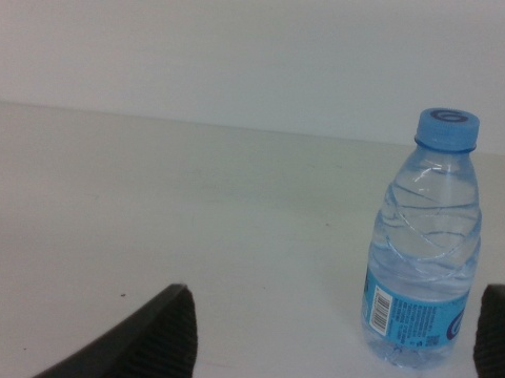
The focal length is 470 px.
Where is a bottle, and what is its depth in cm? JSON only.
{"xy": [425, 243], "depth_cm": 26.0}
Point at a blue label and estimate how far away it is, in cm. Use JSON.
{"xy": [416, 323], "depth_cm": 27.8}
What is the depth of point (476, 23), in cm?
57.0
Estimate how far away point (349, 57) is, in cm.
60.0
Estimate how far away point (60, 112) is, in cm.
66.6
